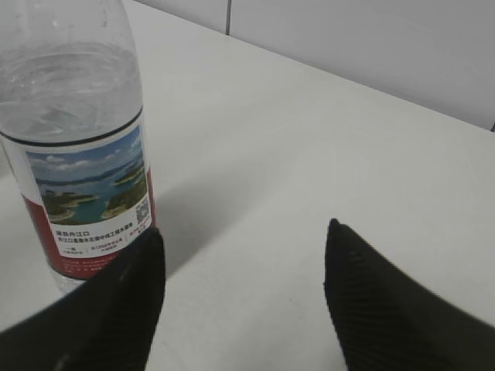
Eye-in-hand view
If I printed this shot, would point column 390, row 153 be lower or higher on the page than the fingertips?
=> higher
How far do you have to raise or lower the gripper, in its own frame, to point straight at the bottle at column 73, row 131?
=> 1.0 in up
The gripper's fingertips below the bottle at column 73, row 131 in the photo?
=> yes
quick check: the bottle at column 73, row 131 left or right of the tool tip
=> left
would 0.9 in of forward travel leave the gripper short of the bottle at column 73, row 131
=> yes
